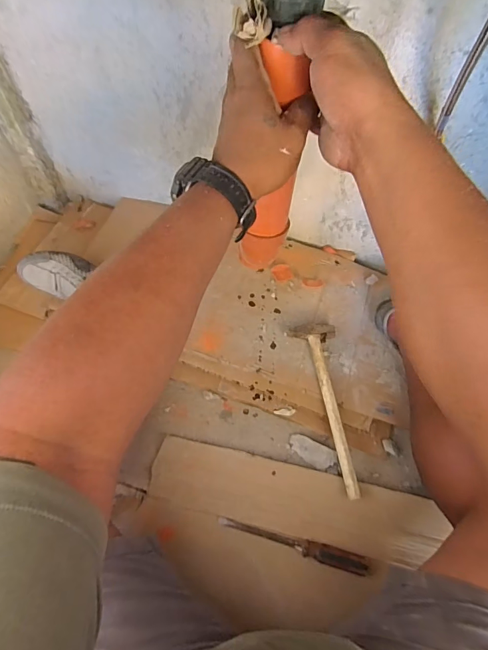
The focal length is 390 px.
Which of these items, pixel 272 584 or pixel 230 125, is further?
pixel 272 584

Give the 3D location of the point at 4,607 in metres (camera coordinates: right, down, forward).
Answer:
(-0.096, 0.114, 0.156)

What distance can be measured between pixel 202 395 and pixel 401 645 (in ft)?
1.51

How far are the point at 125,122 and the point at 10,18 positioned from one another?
23.5 cm

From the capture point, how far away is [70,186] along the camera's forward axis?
3.200 feet

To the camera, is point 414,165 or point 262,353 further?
point 262,353

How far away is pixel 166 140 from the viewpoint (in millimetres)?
796

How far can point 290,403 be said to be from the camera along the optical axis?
714 millimetres

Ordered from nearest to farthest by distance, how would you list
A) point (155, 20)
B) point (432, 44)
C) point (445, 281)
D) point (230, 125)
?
point (445, 281) → point (230, 125) → point (432, 44) → point (155, 20)

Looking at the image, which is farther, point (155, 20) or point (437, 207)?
point (155, 20)

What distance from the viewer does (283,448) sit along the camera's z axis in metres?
0.70

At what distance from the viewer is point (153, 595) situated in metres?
0.46

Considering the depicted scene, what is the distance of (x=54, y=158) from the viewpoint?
910 mm

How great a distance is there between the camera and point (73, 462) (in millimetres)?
224

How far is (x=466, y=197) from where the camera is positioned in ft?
0.80

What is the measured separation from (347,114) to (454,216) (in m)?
0.10

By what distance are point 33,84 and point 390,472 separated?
1008 mm

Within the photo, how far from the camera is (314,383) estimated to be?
723mm

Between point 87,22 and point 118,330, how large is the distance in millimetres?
669

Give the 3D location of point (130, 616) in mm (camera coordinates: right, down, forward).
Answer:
(-125, 322, 428)

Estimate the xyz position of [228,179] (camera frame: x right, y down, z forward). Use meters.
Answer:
(-0.012, -0.115, 0.307)

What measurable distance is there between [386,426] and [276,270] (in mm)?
384

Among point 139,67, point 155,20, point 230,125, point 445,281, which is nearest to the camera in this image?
point 445,281
